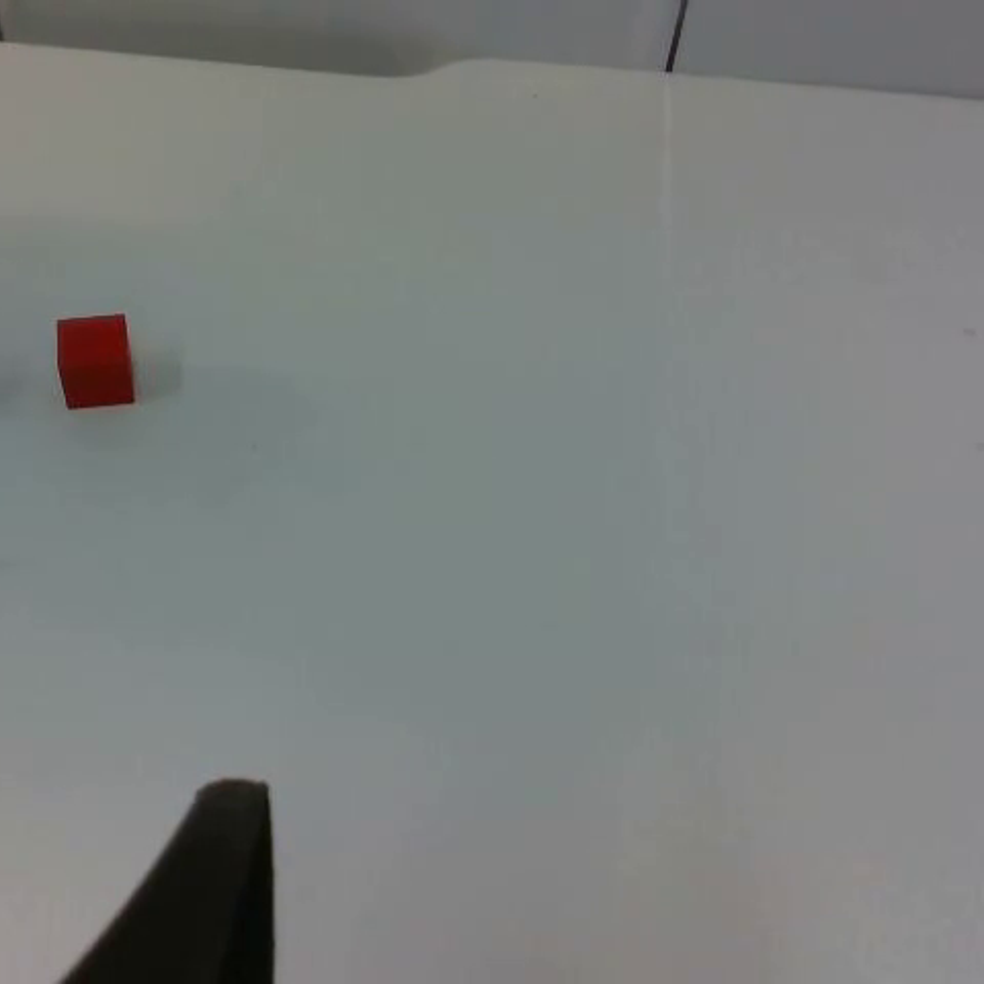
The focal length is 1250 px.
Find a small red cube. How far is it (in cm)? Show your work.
Pixel: (93, 343)
Edges: (90, 319), (98, 404)
Size in pixels = √((98 - 90)² + (404 - 319)²) = 85 px
Actual size ≈ 3.7 cm
Depth = focal length × actual size / size in pixels = 1250 × 3.7 / 85 = 54.4 cm
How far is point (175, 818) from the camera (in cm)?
42.5
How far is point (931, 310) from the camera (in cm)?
59.9
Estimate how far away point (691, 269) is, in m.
0.62
